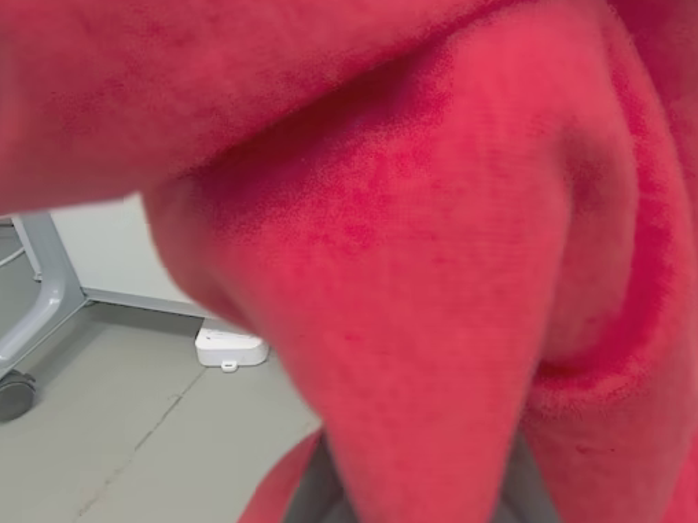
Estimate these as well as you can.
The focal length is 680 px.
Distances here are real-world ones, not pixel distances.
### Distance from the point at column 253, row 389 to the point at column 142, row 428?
Around 0.141 m

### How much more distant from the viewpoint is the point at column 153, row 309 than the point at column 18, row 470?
Around 0.140 m

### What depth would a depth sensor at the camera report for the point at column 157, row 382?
Around 0.908 m

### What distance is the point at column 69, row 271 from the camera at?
Around 0.958 m

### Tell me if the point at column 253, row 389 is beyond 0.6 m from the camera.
Yes

